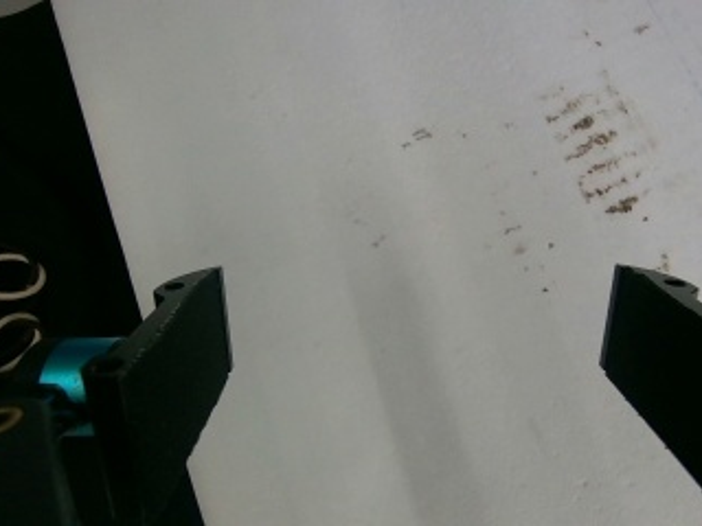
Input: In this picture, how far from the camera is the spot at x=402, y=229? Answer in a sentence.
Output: It's roughly 234 mm from the lens.
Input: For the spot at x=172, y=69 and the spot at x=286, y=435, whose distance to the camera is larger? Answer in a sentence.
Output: I think the spot at x=172, y=69.
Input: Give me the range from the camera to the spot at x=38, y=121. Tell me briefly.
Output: 365 mm or so.
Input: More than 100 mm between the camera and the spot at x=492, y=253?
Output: Yes
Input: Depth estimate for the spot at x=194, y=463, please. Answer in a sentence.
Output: It's 226 mm away.
